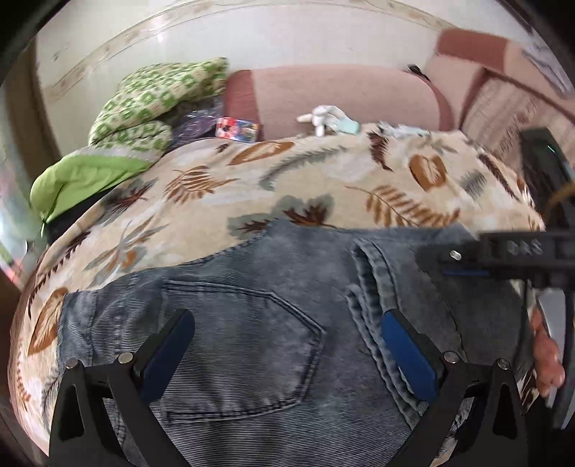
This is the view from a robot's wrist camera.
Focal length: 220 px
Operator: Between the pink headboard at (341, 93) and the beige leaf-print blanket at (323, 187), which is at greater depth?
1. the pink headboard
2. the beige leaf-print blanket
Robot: 1
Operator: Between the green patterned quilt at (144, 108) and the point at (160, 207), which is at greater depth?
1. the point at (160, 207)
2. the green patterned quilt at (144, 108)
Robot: 2
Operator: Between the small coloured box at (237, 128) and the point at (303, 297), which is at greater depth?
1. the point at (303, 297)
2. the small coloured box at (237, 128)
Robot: 2
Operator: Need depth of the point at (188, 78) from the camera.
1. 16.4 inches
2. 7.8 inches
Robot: 1
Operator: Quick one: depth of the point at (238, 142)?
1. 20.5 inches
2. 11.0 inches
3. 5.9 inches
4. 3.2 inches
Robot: 1
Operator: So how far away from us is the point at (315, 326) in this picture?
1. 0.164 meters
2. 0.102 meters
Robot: 1
